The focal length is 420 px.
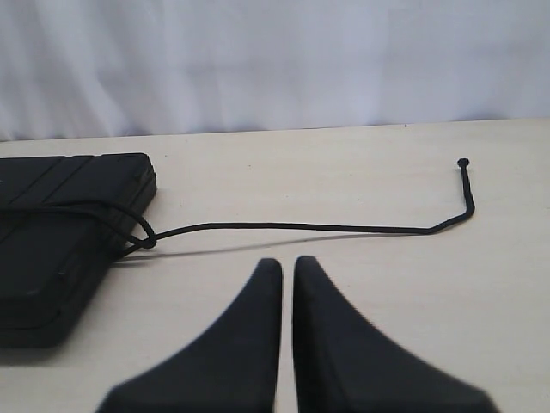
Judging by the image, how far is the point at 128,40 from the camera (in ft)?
2.219

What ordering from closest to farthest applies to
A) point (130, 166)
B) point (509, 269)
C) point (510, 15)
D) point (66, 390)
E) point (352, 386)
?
point (352, 386) < point (66, 390) < point (509, 269) < point (130, 166) < point (510, 15)

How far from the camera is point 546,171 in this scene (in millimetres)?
549

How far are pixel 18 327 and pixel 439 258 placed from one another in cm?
37.4

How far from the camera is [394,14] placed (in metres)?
0.626

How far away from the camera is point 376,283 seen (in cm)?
39.6

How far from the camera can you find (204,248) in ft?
1.514

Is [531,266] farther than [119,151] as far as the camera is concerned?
No

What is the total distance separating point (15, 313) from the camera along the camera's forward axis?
324mm

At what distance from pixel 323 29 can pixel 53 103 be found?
0.479 metres

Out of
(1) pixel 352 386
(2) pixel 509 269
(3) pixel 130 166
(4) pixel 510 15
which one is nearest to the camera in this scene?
(1) pixel 352 386

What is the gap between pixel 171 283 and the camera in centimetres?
41.6

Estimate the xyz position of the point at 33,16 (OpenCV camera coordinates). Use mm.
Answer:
(-372, -267, 662)

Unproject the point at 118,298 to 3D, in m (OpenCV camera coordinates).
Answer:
(-0.148, 0.103, 0.405)

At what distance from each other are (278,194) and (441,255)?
0.213 meters

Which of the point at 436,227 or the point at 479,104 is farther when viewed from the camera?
the point at 479,104

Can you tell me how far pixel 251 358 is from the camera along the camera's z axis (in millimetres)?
66

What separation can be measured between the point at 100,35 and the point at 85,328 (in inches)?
19.04

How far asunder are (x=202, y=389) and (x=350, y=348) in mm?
27

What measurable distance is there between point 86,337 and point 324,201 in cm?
29.7

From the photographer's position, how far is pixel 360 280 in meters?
0.401

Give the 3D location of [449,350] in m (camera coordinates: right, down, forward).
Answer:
(0.134, 0.124, 0.328)
